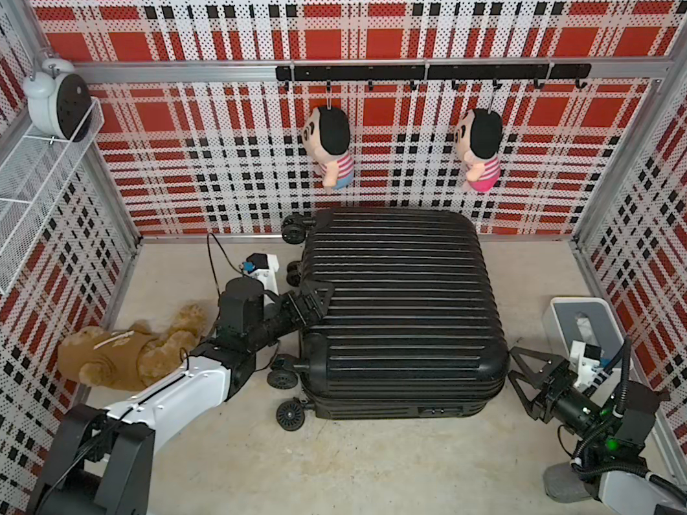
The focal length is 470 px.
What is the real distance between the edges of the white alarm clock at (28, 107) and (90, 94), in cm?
11.9
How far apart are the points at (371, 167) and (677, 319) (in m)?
0.716
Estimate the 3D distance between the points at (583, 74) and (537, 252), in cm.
45.4
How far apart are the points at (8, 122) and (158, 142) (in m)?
0.293
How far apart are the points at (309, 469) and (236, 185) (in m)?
0.686
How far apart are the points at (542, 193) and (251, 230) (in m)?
0.759
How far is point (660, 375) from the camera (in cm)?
99.3
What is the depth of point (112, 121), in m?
1.013
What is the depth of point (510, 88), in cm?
97.3
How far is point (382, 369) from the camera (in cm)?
75.5
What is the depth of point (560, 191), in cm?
118.3
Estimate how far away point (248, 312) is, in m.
0.687
